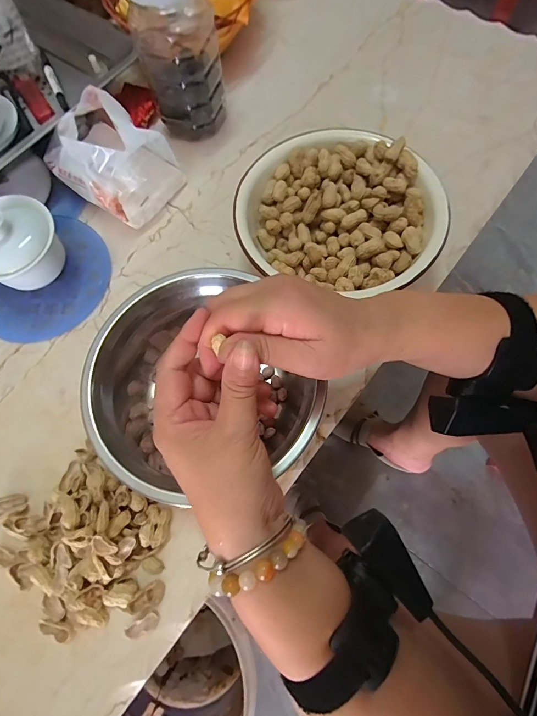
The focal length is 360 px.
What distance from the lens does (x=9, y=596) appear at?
0.299m

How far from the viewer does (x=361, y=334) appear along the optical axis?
0.216m

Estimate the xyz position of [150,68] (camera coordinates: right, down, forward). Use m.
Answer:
(-0.129, -0.315, 0.400)

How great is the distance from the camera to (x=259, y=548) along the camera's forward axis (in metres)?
0.195

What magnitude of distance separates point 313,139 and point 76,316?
1.009 feet

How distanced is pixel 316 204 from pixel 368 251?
75 millimetres

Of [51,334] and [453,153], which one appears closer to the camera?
[51,334]

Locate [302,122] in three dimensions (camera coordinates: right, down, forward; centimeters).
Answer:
(4.3, -29.8, 46.6)

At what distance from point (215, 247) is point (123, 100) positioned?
0.260 m

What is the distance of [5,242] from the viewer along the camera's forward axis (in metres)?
0.341

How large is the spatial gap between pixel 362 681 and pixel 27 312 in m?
0.430

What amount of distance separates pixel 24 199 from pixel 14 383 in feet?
0.593

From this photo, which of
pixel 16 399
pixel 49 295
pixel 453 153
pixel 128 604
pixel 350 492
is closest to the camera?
pixel 128 604

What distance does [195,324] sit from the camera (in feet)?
0.725

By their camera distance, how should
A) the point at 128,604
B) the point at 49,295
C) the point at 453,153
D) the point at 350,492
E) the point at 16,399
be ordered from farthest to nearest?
the point at 350,492 → the point at 453,153 → the point at 49,295 → the point at 16,399 → the point at 128,604

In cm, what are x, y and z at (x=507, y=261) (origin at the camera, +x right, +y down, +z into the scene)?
(60.2, -24.2, 91.9)

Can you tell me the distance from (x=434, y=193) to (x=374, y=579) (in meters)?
0.332

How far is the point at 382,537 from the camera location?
236mm

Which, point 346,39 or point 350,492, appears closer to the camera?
point 346,39

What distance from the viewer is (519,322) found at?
25.5 cm

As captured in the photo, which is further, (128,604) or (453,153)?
(453,153)

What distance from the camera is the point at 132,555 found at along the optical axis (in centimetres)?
29.5

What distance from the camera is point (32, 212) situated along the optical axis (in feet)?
1.160
